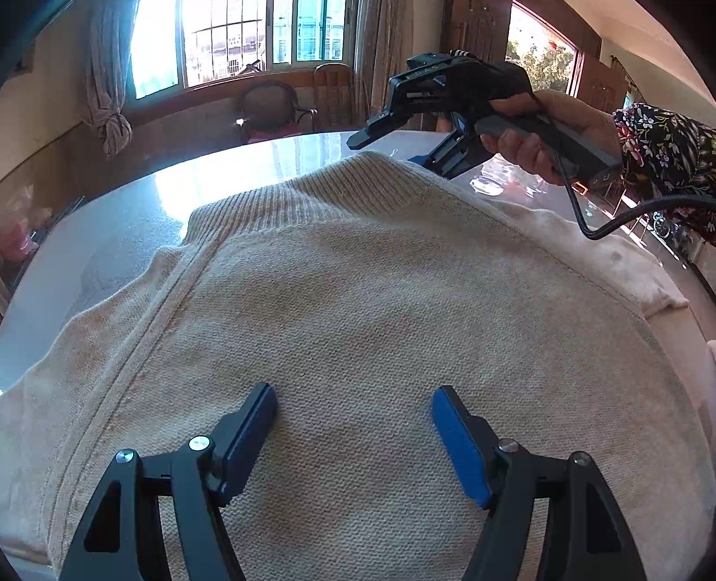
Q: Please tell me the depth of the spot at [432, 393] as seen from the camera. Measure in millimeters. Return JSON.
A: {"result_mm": 118}
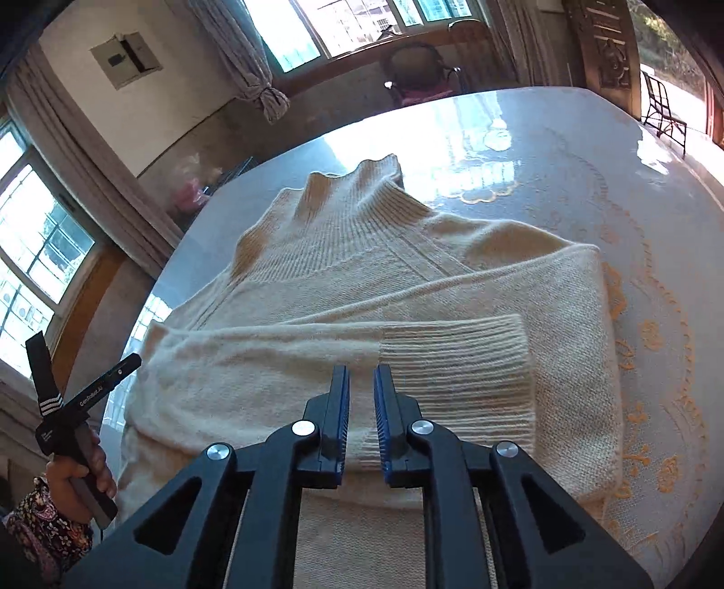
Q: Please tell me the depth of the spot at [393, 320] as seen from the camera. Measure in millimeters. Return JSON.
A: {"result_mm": 182}
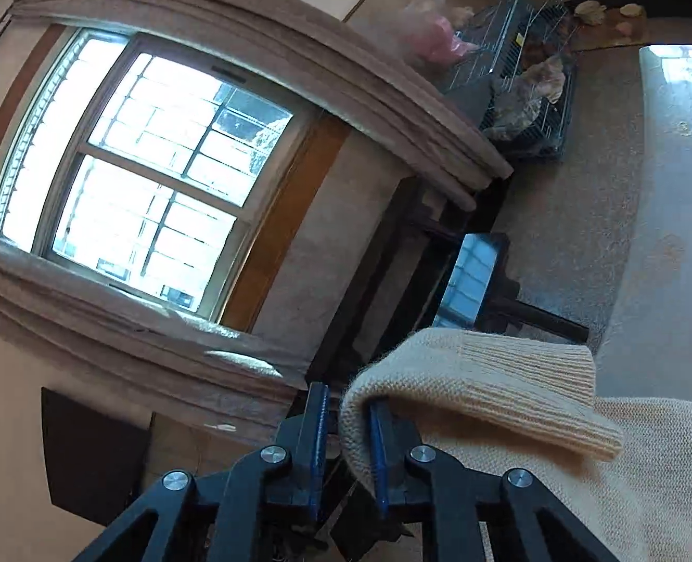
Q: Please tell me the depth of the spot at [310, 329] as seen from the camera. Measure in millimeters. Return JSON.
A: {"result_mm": 1437}
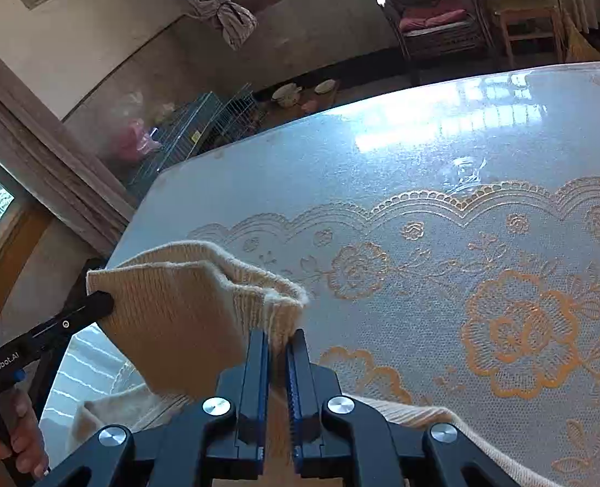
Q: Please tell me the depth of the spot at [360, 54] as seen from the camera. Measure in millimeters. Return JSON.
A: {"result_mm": 2093}
